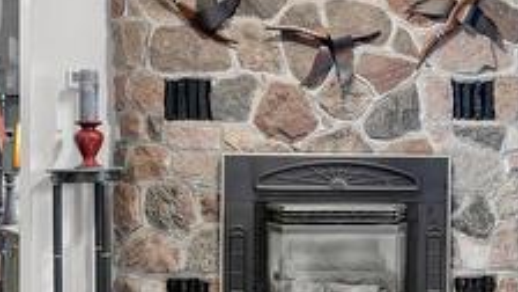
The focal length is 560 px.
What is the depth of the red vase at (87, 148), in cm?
248.6
